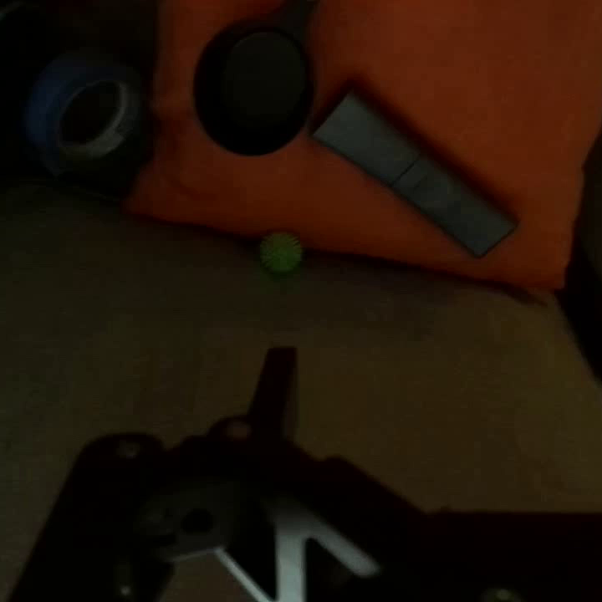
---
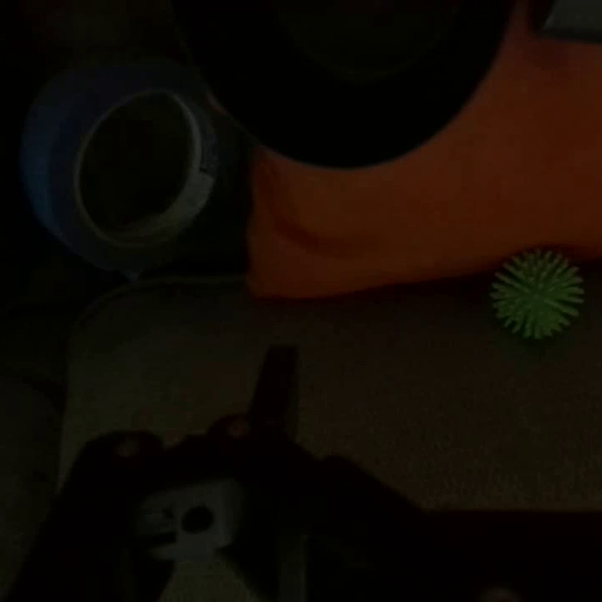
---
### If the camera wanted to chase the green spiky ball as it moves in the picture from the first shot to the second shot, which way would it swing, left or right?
right

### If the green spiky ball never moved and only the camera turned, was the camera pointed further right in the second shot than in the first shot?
no

